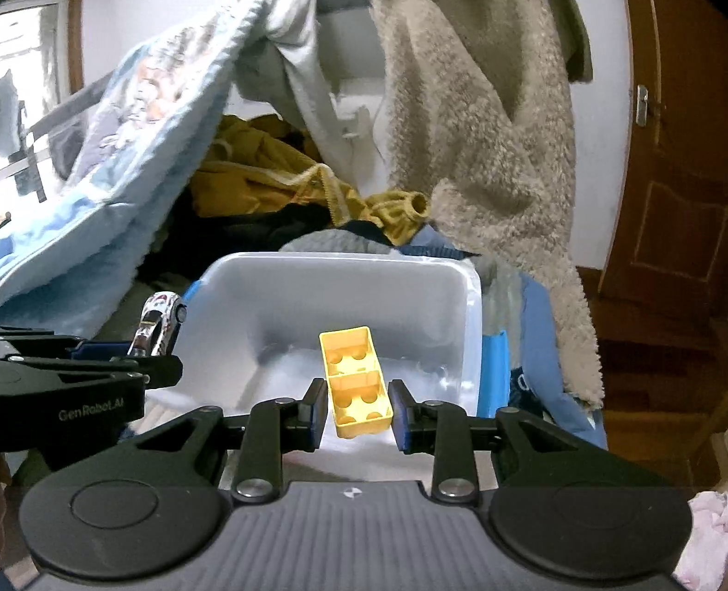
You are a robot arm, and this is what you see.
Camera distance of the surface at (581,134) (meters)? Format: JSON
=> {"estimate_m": 1.067}
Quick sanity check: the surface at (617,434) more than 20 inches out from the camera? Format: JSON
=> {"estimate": true}
